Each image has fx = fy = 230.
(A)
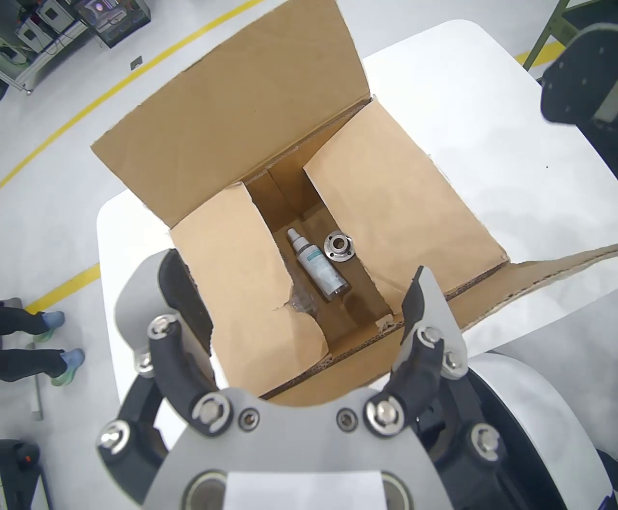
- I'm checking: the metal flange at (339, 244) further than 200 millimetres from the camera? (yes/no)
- Yes.
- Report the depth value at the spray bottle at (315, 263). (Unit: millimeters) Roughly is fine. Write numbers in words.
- Three hundred sixty-eight millimetres.
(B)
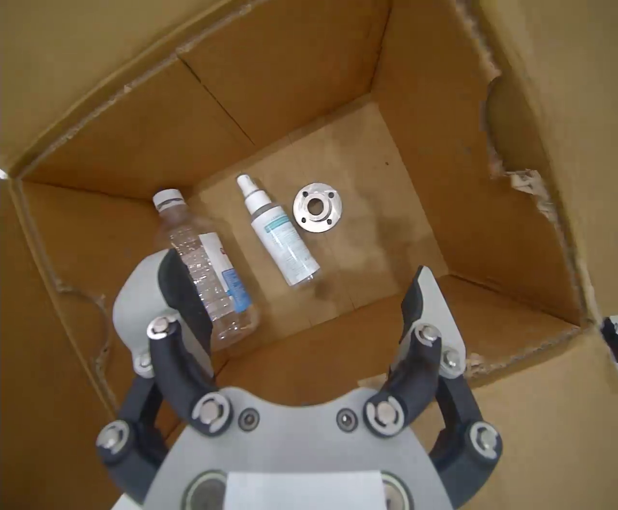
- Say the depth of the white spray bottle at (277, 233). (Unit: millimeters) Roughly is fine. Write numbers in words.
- Two hundred forty-two millimetres.
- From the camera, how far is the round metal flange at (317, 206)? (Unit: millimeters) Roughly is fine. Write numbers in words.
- Two hundred sixty-eight millimetres.
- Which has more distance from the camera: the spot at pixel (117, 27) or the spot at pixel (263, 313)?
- The spot at pixel (263, 313).
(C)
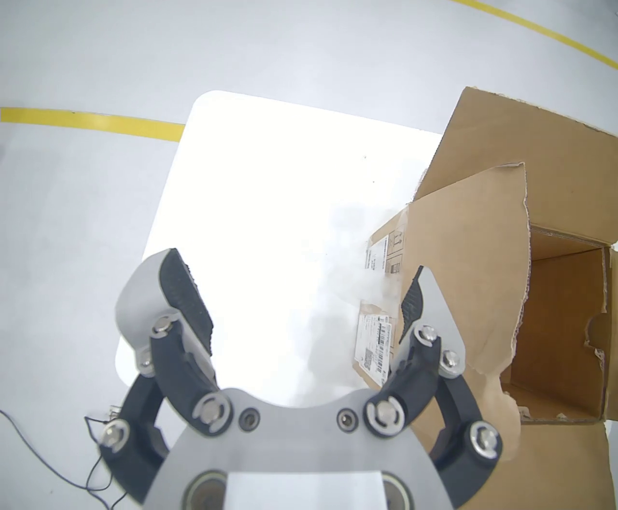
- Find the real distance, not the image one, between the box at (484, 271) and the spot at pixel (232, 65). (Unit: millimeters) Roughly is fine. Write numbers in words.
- One thousand five hundred forty-seven millimetres.
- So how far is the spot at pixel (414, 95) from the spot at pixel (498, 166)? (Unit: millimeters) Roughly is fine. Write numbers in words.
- One thousand three hundred ninety-nine millimetres.
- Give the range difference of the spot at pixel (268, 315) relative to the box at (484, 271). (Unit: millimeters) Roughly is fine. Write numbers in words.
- Two hundred thirty-five millimetres.
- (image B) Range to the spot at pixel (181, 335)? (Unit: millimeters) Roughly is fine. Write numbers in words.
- Seventy-eight millimetres.
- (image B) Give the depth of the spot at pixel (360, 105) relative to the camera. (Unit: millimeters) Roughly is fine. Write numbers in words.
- Two hundred sixty-one millimetres.
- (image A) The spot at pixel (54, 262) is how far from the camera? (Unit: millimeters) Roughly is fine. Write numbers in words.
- One thousand four hundred fifty-two millimetres.
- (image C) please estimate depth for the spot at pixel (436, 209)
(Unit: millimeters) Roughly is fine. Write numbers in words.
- Two hundred twenty-eight millimetres.
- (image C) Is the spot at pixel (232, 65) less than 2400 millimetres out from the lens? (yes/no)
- Yes.
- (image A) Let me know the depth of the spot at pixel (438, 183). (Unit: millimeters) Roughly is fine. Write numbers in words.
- Two hundred thirty-three millimetres.
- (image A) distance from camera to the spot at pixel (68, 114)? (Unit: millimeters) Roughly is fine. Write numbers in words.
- One thousand seven hundred ninety millimetres.
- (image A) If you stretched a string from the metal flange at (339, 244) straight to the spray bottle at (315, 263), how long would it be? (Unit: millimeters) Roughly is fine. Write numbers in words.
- Fifty-seven millimetres.
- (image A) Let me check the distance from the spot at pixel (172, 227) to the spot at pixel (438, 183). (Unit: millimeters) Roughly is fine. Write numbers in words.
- Three hundred nineteen millimetres.
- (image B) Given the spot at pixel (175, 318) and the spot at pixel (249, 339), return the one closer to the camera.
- The spot at pixel (175, 318).
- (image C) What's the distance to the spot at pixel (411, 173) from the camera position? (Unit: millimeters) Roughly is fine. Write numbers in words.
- Four hundred fifty-four millimetres.
